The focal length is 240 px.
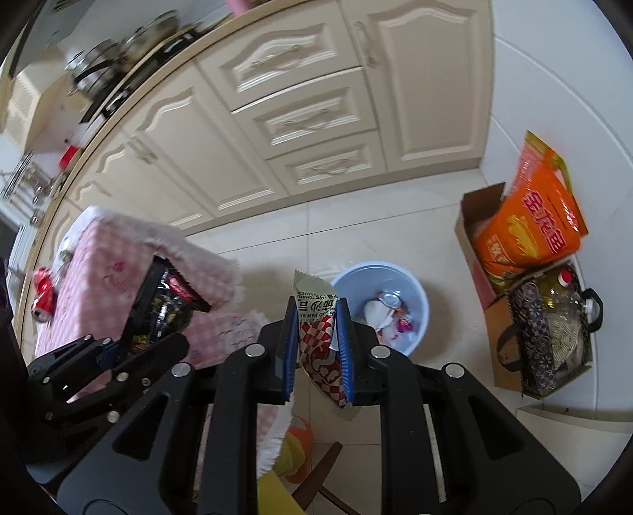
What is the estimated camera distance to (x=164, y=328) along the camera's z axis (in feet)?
0.417

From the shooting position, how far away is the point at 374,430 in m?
0.578

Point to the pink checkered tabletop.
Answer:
(106, 261)

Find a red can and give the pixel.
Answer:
(43, 293)

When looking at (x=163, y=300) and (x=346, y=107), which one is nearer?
(x=163, y=300)

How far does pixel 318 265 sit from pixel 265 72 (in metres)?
0.684

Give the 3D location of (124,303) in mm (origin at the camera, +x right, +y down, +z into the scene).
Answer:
(-235, 73, 221)

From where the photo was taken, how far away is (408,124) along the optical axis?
2.277ft

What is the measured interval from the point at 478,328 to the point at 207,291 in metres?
0.760

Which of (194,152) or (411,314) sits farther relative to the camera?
(194,152)

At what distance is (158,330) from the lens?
0.127m

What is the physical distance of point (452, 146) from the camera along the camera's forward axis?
29.87 inches

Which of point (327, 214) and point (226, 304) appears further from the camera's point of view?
point (327, 214)

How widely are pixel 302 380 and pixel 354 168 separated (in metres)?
0.778

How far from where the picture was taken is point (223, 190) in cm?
96.2

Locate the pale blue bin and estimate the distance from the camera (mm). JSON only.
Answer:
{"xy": [385, 305], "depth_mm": 686}

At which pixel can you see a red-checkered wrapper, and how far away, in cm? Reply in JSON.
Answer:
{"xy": [318, 340], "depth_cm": 11.1}

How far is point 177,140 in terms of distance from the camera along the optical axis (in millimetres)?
698

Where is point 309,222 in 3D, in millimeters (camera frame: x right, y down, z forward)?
(-39, -91, 1023)

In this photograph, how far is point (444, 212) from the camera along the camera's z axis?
0.837 meters

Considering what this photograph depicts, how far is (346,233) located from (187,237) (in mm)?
932
